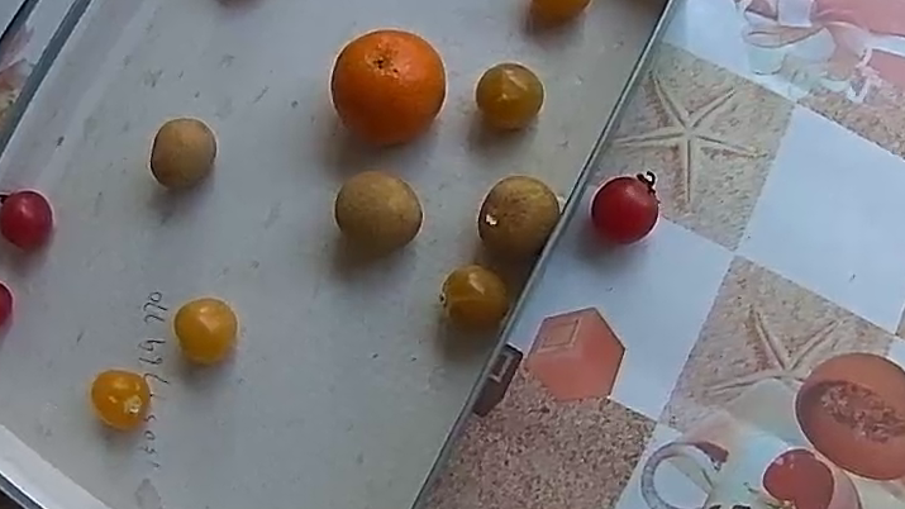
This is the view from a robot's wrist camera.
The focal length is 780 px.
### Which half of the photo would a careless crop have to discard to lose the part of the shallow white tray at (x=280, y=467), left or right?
Left

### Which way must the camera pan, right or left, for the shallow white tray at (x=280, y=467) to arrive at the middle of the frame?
Left

